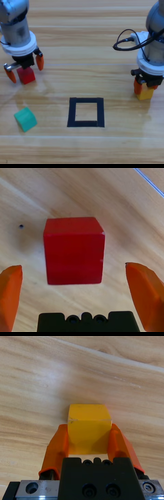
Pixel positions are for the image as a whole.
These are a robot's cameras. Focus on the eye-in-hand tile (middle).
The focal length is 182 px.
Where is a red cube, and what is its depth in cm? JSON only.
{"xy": [73, 250], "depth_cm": 12.1}
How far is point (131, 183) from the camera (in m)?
0.139
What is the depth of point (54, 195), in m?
0.142
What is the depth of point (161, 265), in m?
0.175
